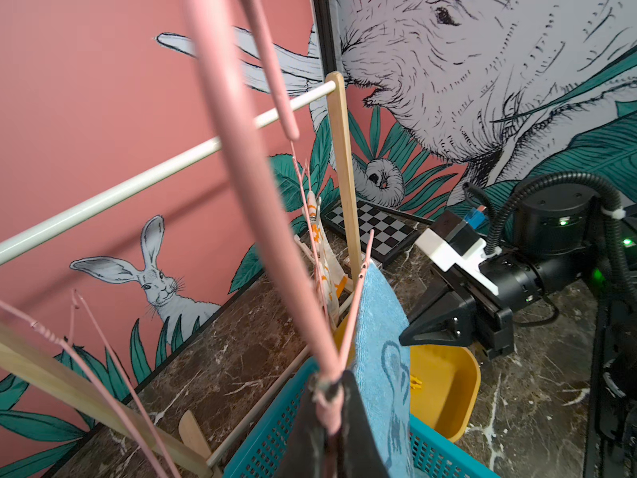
- Find which of pixel (558, 76) and pixel (524, 288) lies farther from the camera.
= pixel (558, 76)
- How far is pixel (628, 167) from where the picture was taken? Answer in millimeters.
= 500
- Would you say pixel (524, 225) or pixel (43, 453) is farther from the camera?
= pixel (43, 453)
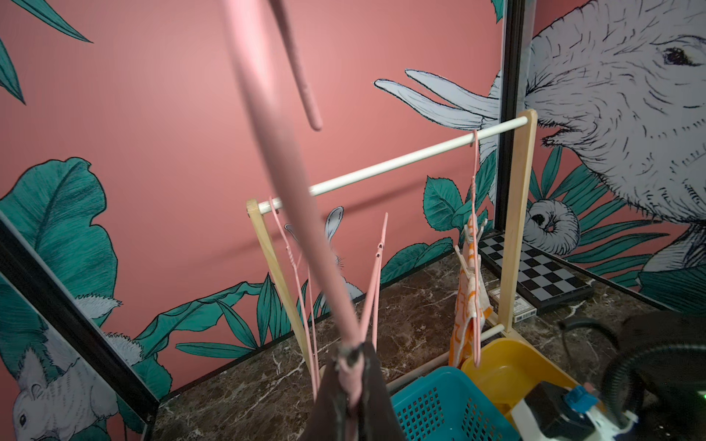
- Find which of pixel (197, 123) and pixel (477, 14) lies farther from the camera.
= pixel (477, 14)
- How far is pixel (444, 21) from where the picture was taken? Answer in millimeters.
= 643
- Would you say pixel (133, 85) or pixel (462, 70) is farther from the camera?
= pixel (462, 70)
